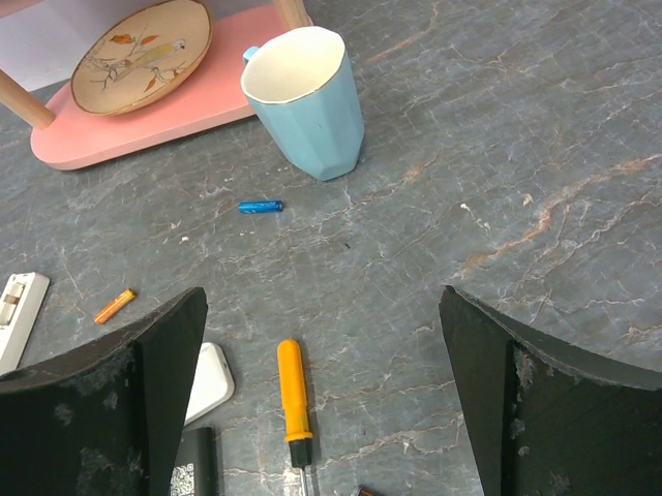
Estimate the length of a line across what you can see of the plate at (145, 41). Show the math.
Physical size ≈ 19.1 cm
Edges: (74, 100), (210, 17)
Size in pixels = √((210 − 74)² + (100 − 17)²) = 159 px
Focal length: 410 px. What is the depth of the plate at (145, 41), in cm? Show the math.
Depth = focal length × physical size ÷ size in pixels = 410 × 19.1 ÷ 159 = 49.3 cm
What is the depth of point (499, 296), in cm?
29.0
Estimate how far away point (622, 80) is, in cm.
34.3
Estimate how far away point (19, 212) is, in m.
0.506
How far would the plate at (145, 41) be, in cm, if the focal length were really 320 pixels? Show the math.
Depth = focal length × physical size ÷ size in pixels = 320 × 19.1 ÷ 159 = 38.4 cm
